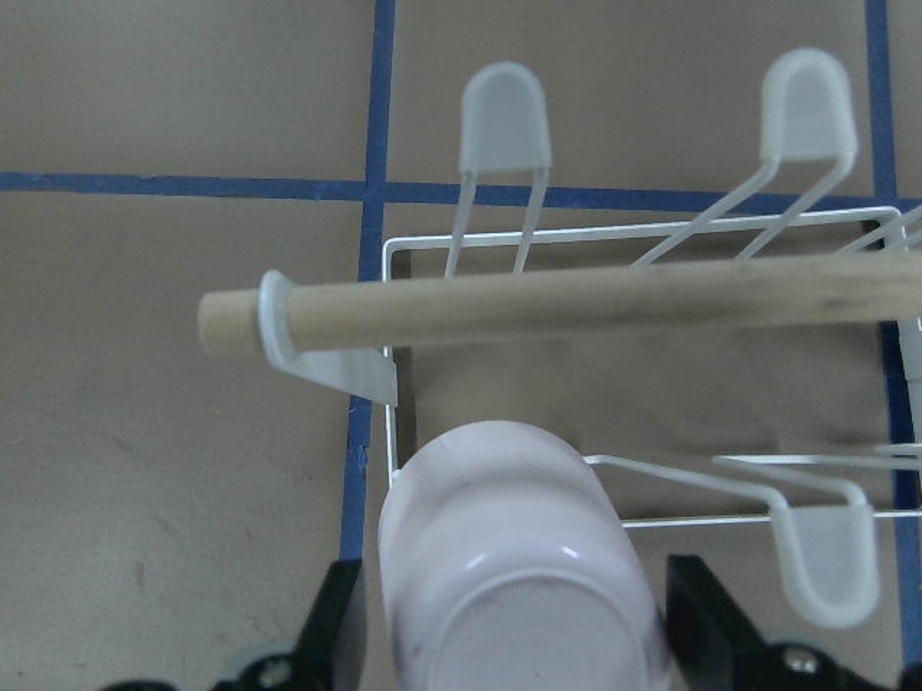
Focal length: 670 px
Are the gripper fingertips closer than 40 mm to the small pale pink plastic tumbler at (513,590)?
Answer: Yes
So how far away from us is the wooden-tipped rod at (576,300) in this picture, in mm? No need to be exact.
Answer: Approximately 128 mm.
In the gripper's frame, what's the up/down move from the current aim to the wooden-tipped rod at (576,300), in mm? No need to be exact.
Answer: Go 69 mm up.
